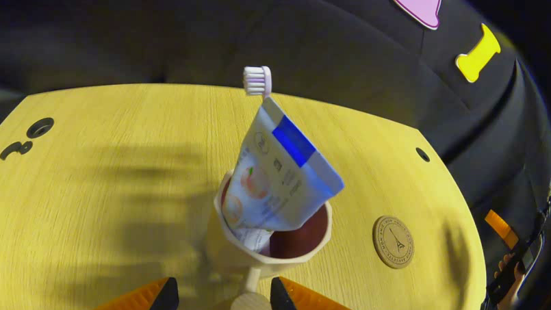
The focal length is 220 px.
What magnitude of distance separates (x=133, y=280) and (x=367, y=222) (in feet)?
0.938

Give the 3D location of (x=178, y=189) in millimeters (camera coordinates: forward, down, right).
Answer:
(212, 40, -101)

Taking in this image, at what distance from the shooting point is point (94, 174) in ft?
0.596

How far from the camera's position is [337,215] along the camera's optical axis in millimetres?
260

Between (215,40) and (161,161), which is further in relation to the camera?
(215,40)

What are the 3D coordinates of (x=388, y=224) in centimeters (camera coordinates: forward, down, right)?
(27.9, 10.6, 17.3)

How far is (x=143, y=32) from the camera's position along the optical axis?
0.229 metres

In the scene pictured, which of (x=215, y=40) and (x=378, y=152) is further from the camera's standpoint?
(x=378, y=152)

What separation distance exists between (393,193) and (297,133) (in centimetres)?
34.2

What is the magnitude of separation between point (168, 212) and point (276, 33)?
31.2 cm

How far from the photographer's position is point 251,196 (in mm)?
92

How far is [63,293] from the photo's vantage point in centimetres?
8.1

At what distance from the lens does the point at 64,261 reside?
0.342 ft

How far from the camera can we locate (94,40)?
20.1cm

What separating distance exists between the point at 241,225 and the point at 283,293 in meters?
0.063

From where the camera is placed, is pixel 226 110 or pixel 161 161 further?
pixel 226 110

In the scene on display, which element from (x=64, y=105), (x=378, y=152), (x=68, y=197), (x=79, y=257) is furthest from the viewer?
(x=378, y=152)

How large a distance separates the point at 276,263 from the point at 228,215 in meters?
0.038

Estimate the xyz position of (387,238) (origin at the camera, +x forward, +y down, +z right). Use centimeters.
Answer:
(26.0, 12.2, 16.5)

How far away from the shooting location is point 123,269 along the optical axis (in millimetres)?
130

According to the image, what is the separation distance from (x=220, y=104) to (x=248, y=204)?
0.292m

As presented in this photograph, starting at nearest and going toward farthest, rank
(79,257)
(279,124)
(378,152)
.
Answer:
1. (279,124)
2. (79,257)
3. (378,152)

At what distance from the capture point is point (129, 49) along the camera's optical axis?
0.815 feet
